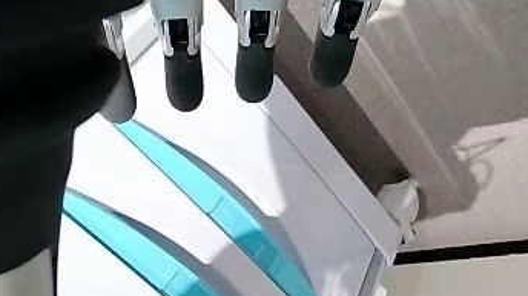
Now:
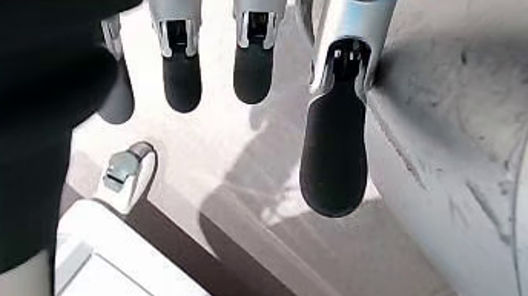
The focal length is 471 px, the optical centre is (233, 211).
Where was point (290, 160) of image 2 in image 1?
out of view
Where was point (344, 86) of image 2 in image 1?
moved
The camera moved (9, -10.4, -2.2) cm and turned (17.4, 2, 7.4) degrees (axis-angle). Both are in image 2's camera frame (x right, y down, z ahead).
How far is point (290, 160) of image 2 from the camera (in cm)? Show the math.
Same point in image 1: out of view, so can't triangulate
Depth by eye ≈ 79.4 cm
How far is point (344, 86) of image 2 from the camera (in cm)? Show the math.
Same point in image 1: it moved, so can't triangulate
Depth by eye ≈ 11.6 cm
